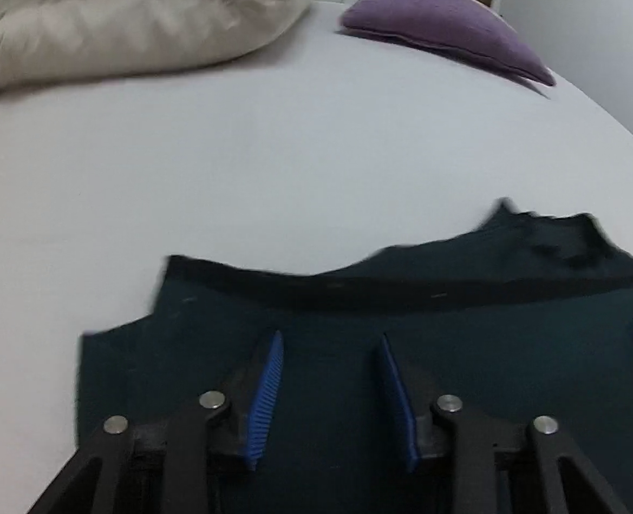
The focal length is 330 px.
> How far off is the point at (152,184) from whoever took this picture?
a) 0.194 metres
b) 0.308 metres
a
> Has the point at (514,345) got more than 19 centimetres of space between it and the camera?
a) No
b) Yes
a
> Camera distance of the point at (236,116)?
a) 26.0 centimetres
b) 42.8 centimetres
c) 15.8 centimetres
a
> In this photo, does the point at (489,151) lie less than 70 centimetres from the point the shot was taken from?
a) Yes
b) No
a
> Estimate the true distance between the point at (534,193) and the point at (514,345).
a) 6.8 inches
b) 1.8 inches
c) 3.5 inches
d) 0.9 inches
a
